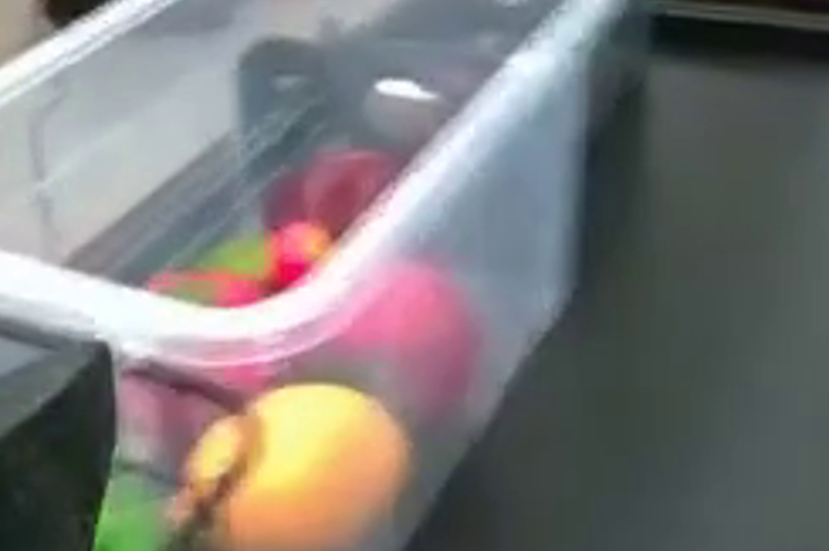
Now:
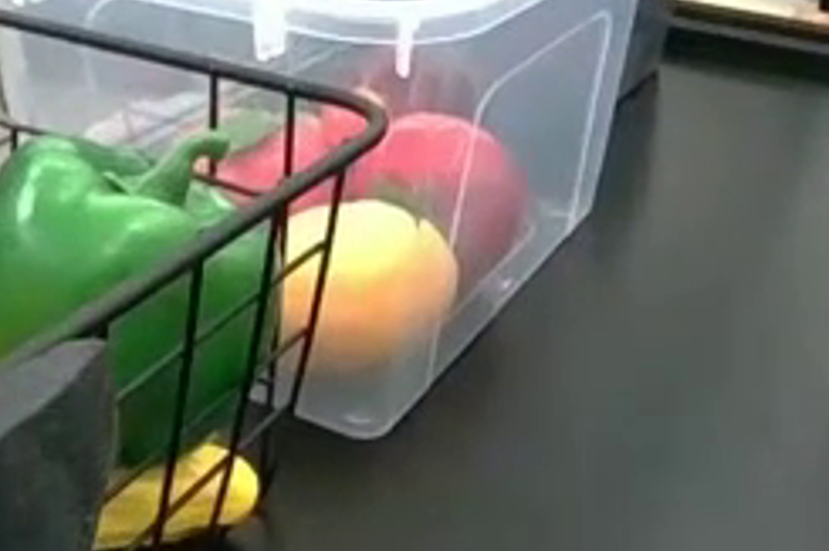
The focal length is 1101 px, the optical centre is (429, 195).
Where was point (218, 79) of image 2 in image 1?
hidden
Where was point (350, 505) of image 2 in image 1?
out of view
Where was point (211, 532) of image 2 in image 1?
out of view
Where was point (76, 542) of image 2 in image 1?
on the gripper
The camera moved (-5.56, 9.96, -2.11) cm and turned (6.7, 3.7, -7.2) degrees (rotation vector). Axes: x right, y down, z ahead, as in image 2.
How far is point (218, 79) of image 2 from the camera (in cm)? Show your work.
Match in image 1: hidden, so can't triangulate
Depth: about 29.8 cm
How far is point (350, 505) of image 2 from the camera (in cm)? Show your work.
Match in image 1: out of view, so can't triangulate
Depth: about 32.5 cm
